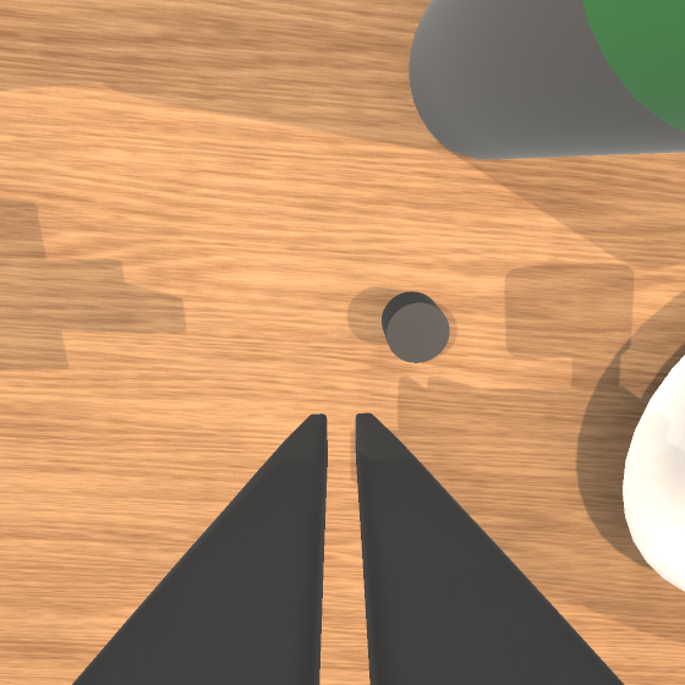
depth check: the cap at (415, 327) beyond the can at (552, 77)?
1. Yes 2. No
1
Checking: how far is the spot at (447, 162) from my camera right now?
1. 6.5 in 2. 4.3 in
1
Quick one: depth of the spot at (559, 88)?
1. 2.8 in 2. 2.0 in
1
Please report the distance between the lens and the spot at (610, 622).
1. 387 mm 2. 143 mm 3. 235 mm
3
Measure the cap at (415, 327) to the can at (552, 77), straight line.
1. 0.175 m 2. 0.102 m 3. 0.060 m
2
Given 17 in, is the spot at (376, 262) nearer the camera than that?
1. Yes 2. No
1
